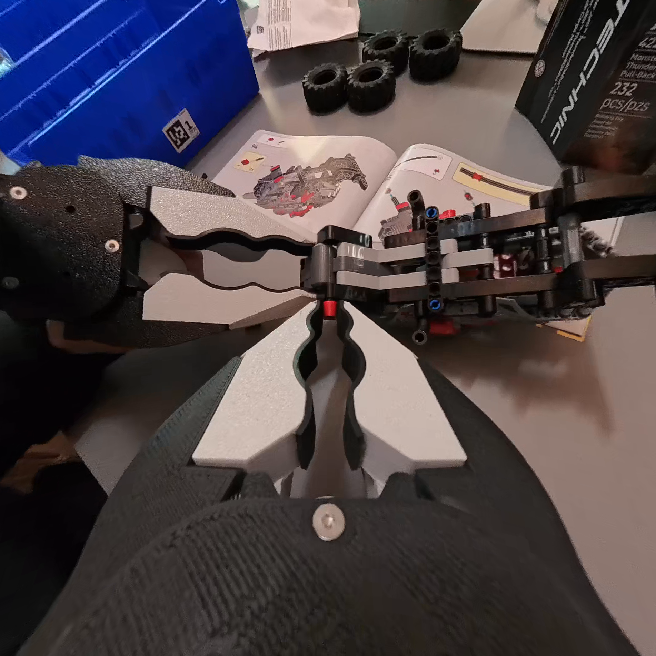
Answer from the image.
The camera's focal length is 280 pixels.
Q: Say the depth of the small red pin at (329, 308).
a: 147 mm
b: 47 mm
c: 83 mm
d: 27 mm
A: a
Q: what depth is the open instruction booklet at (320, 169) at
a: 139 mm
b: 285 mm
A: b
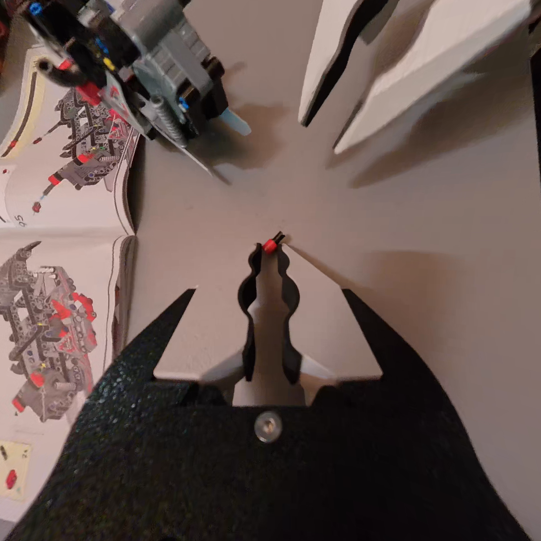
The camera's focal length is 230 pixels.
Q: Say the depth of the black pin at (279, 237).
a: 151 mm
b: 52 mm
c: 89 mm
A: a
Q: what depth is the grey table at (380, 292) at
a: 570 mm
b: 283 mm
c: 1145 mm
d: 141 mm
A: d
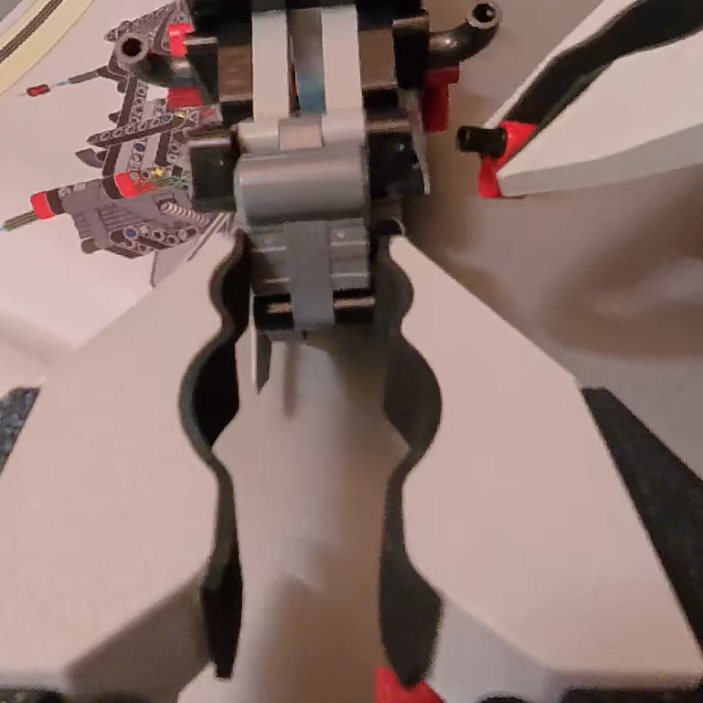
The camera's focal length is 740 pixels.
Q: Say the depth of the model at (303, 15).
a: 112 mm
b: 165 mm
A: b
Q: what depth is point (610, 222) at
a: 122 mm
b: 221 mm
A: b
